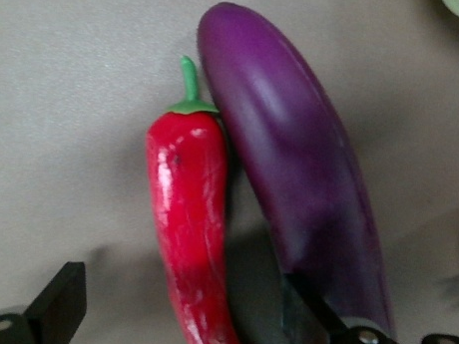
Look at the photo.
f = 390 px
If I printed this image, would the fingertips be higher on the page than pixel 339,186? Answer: Nope.
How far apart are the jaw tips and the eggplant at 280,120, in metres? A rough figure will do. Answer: The gap is 0.08 metres.
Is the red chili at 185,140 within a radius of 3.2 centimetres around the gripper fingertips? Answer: Nope.
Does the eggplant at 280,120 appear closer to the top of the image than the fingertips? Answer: Yep.
